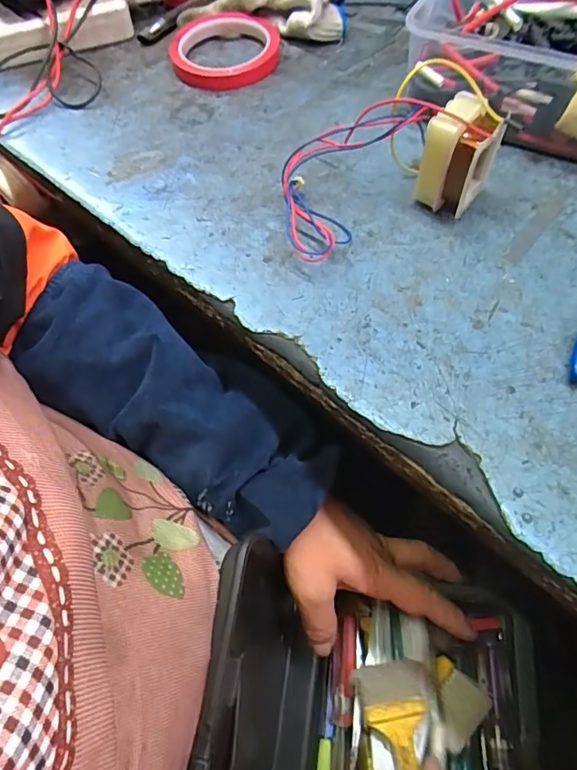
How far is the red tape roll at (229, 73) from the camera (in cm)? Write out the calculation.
Opposite edges: (168, 51), (280, 51)
True size ≈ 10.1 cm
Apparent size = 280 - 168 = 112 px
Focal length ≈ 490 px
Distance from the camera = focal length · true size / apparent size = 490 · 10.1 / 112 = 44.2 cm
